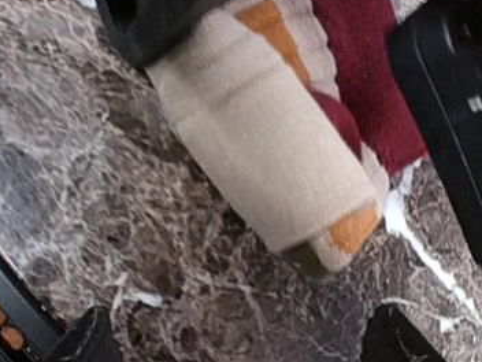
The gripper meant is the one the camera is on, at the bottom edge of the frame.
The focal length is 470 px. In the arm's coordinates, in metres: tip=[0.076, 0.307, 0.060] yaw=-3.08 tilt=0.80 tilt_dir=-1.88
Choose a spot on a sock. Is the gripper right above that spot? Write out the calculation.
Sock: pixel (353, 11)
Where the gripper would land: (187, 328)
Offset right in the picture ≈ 0.050 m
Offset up in the picture ≈ 0.105 m
Picture right, in the arm's axes = (cos(yaw), sin(yaw)) = (cos(-3.08), sin(-3.08)) = (-0.998, -0.062)
Picture up, in the arm's axes = (-sin(yaw), cos(yaw)) = (0.062, -0.998)
Move = offset right × picture right + offset up × picture up = 0.050 × (-0.998, -0.062) + 0.105 × (0.062, -0.998) = (-0.043, -0.108) m
Target = tip + move = (0.076, 0.307) + (-0.043, -0.108) = (0.033, 0.199) m
Length of the move = √((-0.043)² + (-0.108)²) = 0.116 m
Lined up (within 0.02 m)? 0.116 ≥ 0.02, so no
